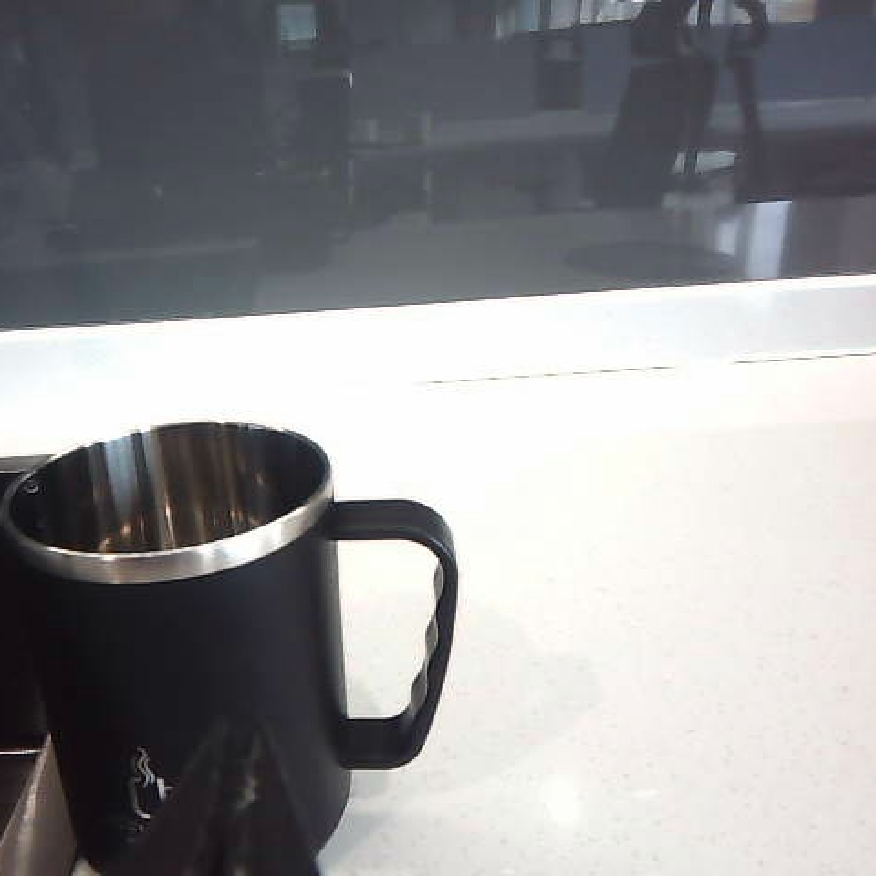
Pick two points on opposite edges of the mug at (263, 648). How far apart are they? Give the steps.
Physical size ≈ 10.8 cm
Edge pixels: (33, 648), (451, 648)
Size in pixels = 451 − 33 = 418 px
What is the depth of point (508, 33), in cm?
54.6
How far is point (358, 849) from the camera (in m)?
0.240
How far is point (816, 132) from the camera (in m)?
0.571
